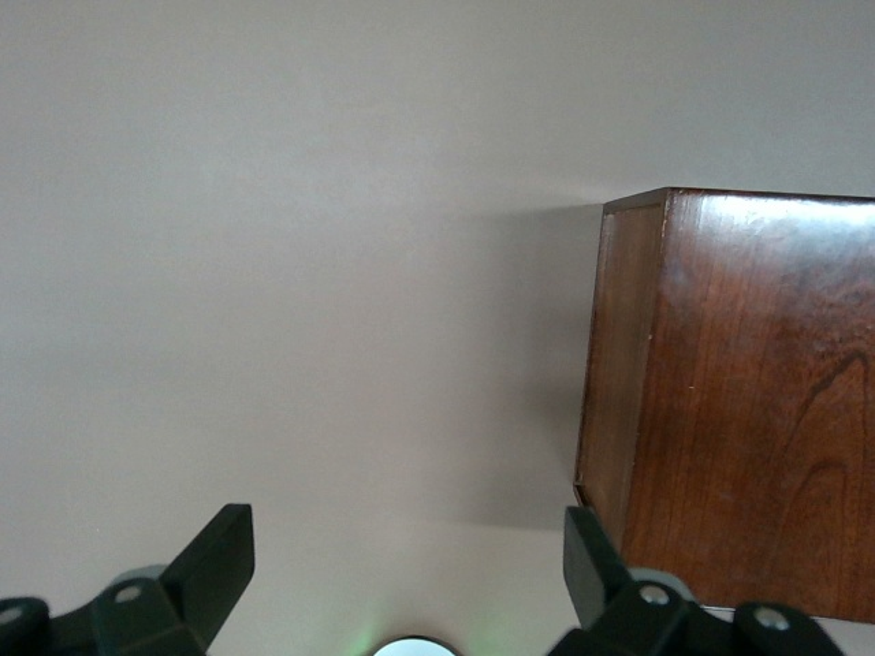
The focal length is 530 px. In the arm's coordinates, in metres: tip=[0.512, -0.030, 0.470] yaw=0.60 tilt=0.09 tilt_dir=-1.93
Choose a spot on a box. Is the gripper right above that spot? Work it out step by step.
Box: at (732, 395)
Spot straight below the gripper: (463, 329)
Gap right in the picture: about 0.217 m
Gap up in the picture: about -0.026 m
Picture right, in the arm's axes = (cos(yaw), sin(yaw)) = (cos(0.60), sin(0.60)) = (0.825, 0.565)
Picture up, in the arm's axes = (-sin(yaw), cos(yaw)) = (-0.565, 0.825)
Move = gap right * picture right + gap up * picture up = 0.217 * (0.825, 0.565) + (-0.026) * (-0.565, 0.825) = (0.194, 0.101) m
Target = tip + move = (0.512, -0.030) + (0.194, 0.101) = (0.706, 0.071) m
Distance to move = sqrt(0.194^2 + 0.101^2) = 0.219 m
Lined up (within 0.02 m)? 0.219 >= 0.02, so no
